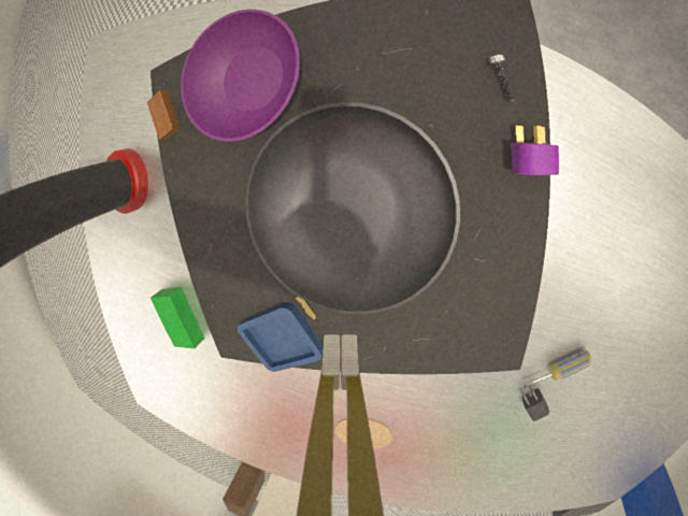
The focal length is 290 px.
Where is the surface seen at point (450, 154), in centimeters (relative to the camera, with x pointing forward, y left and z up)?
(23.7, -9.4, 9.2)

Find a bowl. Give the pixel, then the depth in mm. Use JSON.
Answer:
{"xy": [353, 208], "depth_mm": 272}

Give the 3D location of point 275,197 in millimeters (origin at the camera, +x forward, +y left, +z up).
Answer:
(271, 65, 58)

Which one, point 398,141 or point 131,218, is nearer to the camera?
point 398,141

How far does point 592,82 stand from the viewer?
0.563 ft

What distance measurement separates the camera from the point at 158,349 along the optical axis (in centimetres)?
45.4

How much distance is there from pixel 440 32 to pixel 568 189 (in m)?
0.19

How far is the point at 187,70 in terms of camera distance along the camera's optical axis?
0.717 feet

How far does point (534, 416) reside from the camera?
11.80 inches

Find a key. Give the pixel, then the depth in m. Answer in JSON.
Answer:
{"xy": [302, 302], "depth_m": 0.329}

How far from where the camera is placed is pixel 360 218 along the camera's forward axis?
0.901 ft

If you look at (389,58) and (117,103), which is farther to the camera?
(117,103)

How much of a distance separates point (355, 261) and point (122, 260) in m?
0.39

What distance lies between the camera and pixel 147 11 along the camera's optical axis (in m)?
0.97

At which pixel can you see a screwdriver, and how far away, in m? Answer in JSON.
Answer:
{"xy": [568, 367], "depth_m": 0.269}

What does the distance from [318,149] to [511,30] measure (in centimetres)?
21.5

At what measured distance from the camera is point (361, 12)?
201 millimetres

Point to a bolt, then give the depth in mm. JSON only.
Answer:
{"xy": [501, 73], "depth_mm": 190}

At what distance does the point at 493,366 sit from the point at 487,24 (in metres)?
0.37

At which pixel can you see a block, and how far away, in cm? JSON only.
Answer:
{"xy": [162, 115], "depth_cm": 26.3}

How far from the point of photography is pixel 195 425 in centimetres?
54.7

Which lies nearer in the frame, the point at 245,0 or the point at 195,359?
the point at 245,0

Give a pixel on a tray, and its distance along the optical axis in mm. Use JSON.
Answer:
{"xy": [281, 338], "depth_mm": 357}
